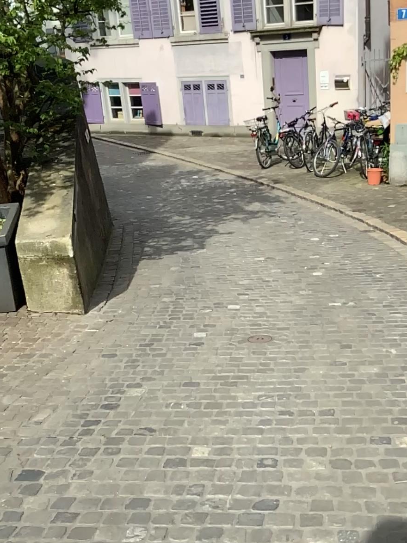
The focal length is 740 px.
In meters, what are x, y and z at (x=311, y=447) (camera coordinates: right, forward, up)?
(0.47, 3.18, -0.77)

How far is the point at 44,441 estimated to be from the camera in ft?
11.3

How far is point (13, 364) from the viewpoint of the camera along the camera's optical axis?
4518mm

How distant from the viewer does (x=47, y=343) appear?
4.83m

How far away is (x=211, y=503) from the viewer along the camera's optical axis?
281 centimetres

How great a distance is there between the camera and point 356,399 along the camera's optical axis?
365cm

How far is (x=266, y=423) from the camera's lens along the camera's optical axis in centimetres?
347

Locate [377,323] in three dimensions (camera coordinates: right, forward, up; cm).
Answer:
(115, 482, -34)

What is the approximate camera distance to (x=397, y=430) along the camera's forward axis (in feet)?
10.7

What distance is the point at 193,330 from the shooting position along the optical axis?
495cm

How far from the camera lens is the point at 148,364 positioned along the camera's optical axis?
4.37 meters
